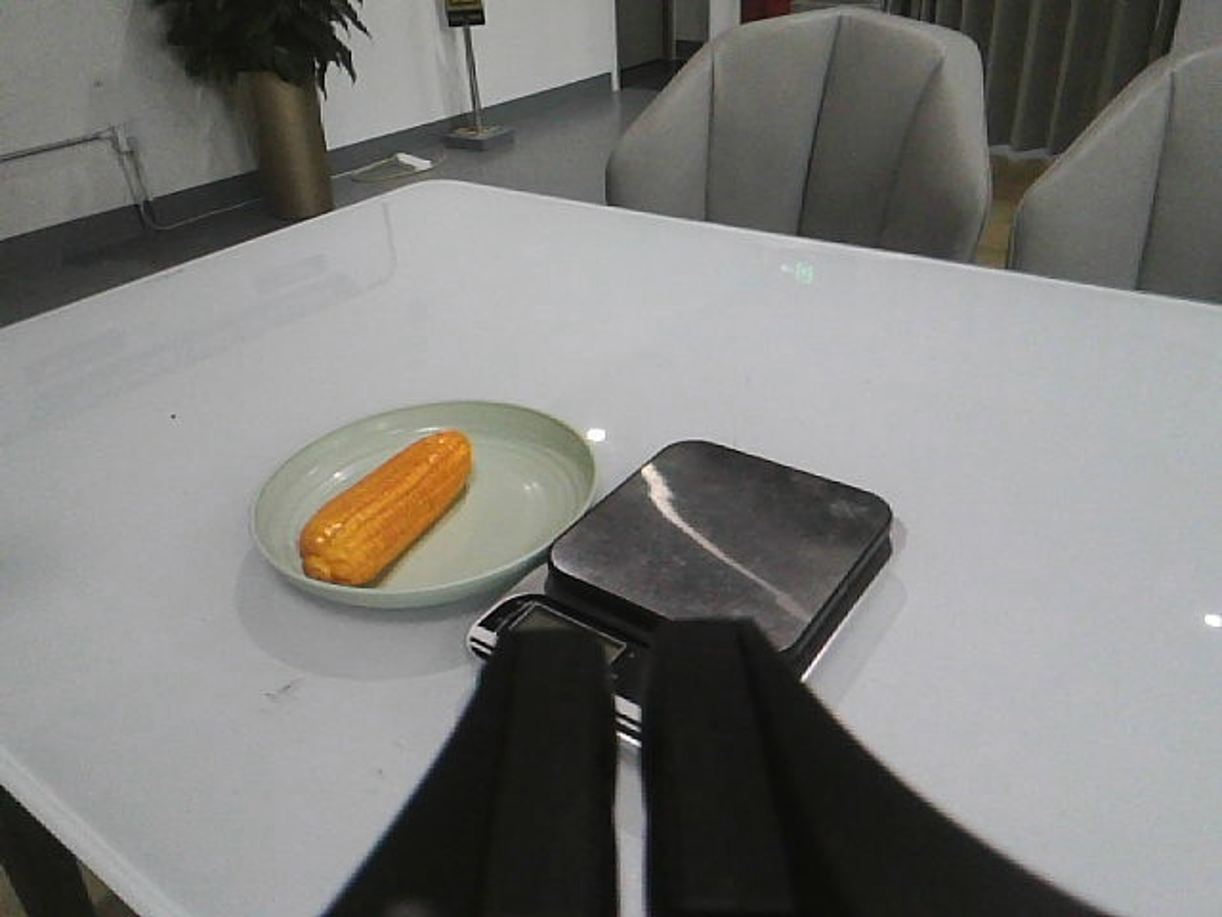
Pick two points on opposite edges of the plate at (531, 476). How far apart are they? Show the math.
Real size ≈ 19.2 cm
Opposite edges: (255, 538), (594, 470)
Apparent size = √((594 - 255)² + (538 - 470)²) = 346 px
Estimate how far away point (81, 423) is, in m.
0.690
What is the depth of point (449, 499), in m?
0.550
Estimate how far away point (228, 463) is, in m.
0.633
